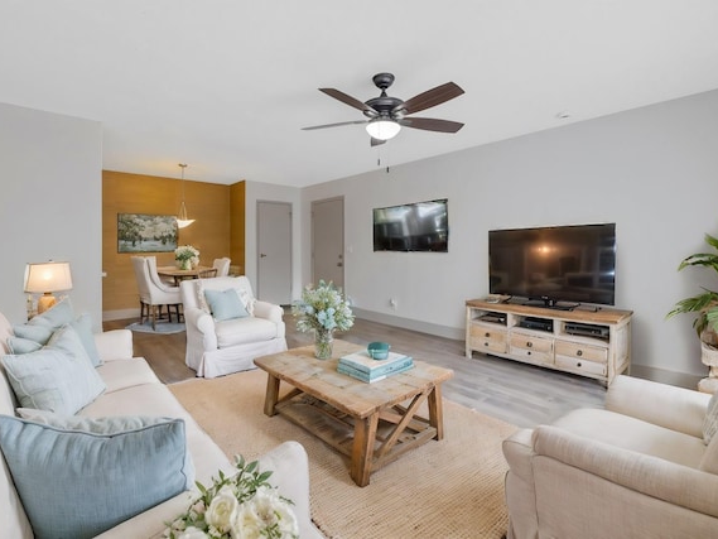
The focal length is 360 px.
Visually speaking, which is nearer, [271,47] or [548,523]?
[548,523]

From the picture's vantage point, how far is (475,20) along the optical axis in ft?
6.86

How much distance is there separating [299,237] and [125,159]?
3331 mm

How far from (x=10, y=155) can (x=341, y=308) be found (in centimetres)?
346

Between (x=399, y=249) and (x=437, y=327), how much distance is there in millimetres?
1307

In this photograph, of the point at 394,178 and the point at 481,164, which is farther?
the point at 394,178

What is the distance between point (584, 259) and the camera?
3514mm

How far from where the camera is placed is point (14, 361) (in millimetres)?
1310

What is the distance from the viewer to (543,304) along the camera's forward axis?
383 centimetres

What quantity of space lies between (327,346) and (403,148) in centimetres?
306

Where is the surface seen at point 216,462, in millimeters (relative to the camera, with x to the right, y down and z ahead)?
(-521, 703, 1291)

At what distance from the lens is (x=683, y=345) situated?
127 inches

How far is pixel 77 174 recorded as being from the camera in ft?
11.6

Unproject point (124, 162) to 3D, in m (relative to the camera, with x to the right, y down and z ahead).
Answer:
(-3.59, -1.64, 5.36)

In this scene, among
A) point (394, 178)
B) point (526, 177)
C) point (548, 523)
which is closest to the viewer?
point (548, 523)

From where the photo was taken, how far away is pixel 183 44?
7.50 ft

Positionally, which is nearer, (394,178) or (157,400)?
(157,400)

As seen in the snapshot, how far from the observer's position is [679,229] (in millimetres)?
3201

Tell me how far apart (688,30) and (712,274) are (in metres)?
1.95

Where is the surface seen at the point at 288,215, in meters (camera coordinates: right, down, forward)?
(-1.46, -1.12, 7.33)

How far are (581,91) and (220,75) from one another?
2.89 meters

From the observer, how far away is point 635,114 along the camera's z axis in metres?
3.37

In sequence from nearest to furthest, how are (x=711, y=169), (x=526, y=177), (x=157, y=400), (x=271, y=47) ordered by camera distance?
(x=157, y=400) < (x=271, y=47) < (x=711, y=169) < (x=526, y=177)
